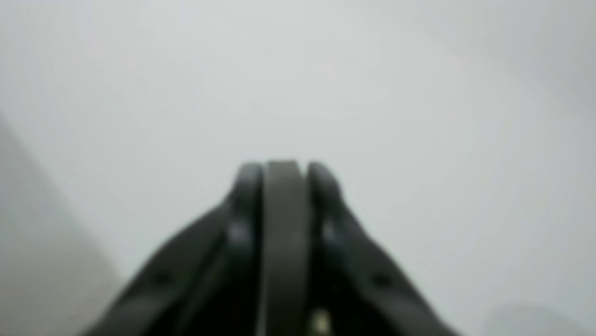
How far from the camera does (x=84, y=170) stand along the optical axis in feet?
0.748

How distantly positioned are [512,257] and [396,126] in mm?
52

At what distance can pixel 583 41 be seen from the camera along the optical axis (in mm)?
150

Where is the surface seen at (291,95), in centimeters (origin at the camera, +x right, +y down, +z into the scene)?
(-0.3, -2.4, 18.6)

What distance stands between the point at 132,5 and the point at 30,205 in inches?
4.13

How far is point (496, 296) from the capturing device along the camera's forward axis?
6.37 inches

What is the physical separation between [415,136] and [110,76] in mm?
124

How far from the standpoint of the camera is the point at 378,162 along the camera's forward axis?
17.5 cm

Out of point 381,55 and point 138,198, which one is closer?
point 381,55

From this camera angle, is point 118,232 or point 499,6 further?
point 118,232

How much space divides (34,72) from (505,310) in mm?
209

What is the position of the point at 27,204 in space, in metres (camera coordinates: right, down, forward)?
(-0.126, 0.017, 0.245)

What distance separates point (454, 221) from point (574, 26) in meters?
0.061

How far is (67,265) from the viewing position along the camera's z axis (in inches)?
9.35

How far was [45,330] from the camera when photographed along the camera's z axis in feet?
0.808

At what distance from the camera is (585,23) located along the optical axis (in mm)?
149

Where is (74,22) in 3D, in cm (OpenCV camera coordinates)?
(-9.1, -5.8, 22.3)

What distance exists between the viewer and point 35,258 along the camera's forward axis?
24.6 cm

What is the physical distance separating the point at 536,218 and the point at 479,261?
0.020 m

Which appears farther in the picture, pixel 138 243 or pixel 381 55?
pixel 138 243

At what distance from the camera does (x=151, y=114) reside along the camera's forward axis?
0.692ft
